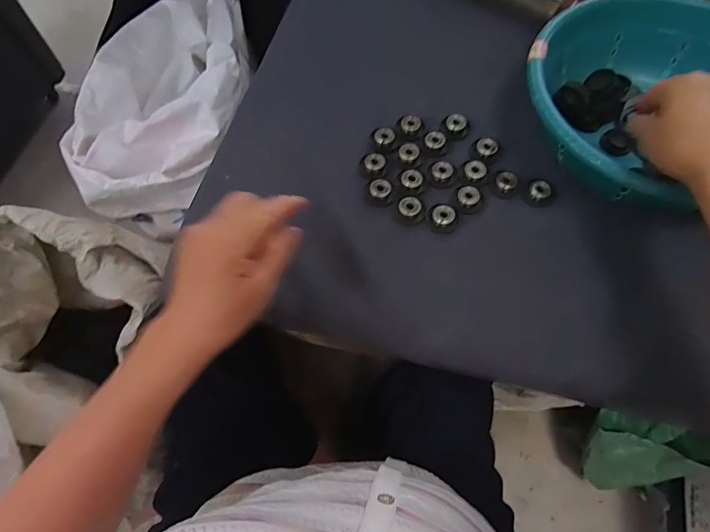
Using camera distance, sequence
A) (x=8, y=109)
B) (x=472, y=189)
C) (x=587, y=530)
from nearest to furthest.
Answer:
(x=472, y=189)
(x=587, y=530)
(x=8, y=109)

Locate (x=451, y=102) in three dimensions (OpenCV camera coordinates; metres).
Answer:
(0.161, -0.269, 0.727)

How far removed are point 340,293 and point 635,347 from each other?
0.846ft

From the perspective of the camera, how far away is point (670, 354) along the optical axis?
352mm

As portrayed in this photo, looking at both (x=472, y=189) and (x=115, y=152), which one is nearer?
(x=472, y=189)

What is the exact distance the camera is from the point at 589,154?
1.216ft

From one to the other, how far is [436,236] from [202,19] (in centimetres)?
63.7

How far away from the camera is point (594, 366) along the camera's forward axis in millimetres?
367

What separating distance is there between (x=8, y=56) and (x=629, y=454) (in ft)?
4.88

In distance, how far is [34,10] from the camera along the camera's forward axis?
5.181 ft

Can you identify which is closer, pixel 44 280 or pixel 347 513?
pixel 347 513

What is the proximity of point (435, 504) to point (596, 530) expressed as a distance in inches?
23.76

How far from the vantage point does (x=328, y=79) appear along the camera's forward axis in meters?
0.70

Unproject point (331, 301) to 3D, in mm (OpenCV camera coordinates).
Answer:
(-22, 34, 425)

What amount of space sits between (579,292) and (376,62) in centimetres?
50.3

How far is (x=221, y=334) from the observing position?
0.31 meters

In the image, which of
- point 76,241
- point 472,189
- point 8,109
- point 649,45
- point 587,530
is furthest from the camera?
point 8,109

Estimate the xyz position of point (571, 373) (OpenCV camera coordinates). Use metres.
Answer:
(0.185, 0.091, 0.372)

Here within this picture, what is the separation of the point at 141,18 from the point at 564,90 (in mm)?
701

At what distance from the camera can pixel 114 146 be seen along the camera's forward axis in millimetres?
646

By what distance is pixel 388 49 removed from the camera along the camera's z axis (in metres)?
0.70

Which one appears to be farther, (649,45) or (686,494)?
(686,494)

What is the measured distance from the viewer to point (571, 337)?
380 millimetres
